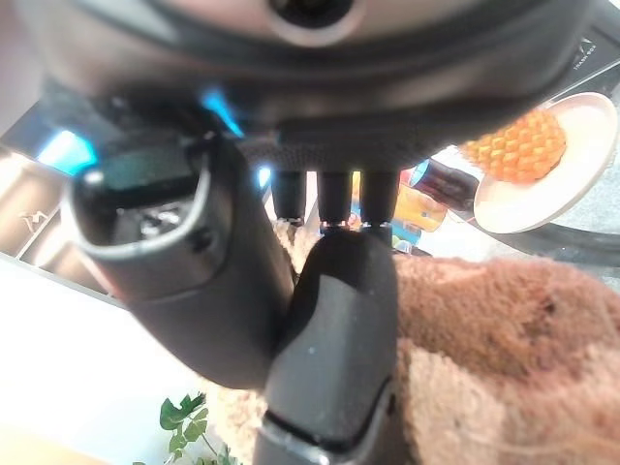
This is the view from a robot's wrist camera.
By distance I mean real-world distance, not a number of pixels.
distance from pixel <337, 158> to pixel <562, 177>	35.8 cm
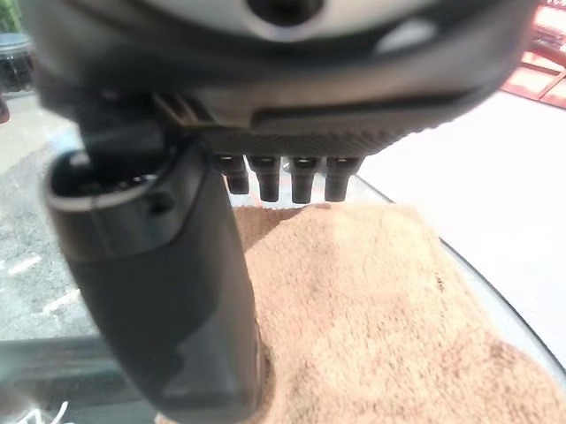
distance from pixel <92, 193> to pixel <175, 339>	4.1 cm
